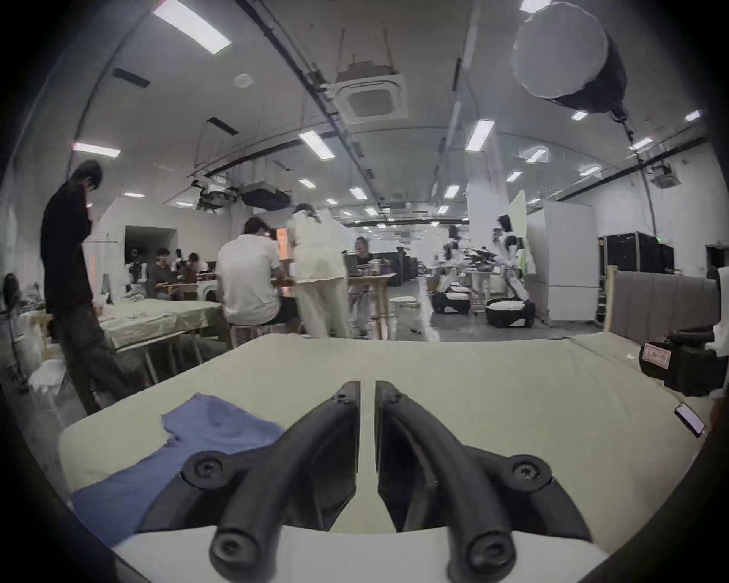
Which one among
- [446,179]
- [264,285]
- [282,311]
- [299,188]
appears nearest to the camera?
[264,285]

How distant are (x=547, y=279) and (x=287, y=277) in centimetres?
331.1

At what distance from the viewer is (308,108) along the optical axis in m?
3.325

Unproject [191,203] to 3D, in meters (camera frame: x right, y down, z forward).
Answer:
(-5.550, -2.836, 5.090)

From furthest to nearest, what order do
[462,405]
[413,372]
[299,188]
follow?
1. [299,188]
2. [413,372]
3. [462,405]

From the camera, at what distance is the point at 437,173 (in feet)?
21.297

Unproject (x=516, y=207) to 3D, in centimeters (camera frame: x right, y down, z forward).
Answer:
(265.0, -148.6, 300.7)

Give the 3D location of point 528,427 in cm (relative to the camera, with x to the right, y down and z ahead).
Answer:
(35.7, 29.6, 32.1)

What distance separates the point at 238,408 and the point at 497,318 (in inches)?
115.14

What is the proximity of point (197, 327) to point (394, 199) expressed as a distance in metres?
8.217

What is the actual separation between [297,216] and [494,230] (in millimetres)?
4995

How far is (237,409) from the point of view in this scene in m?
0.397

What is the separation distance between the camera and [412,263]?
23.942 ft

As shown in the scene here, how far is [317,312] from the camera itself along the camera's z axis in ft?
4.735

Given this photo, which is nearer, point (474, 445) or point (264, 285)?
point (474, 445)

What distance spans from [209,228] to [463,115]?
26.434 ft

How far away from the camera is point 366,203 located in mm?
7503

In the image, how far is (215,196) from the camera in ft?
17.541

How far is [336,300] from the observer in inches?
58.70

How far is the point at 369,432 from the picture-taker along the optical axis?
388 millimetres

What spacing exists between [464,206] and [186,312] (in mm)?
7815

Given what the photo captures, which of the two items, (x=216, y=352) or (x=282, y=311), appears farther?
(x=216, y=352)

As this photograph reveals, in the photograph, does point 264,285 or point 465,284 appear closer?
point 264,285
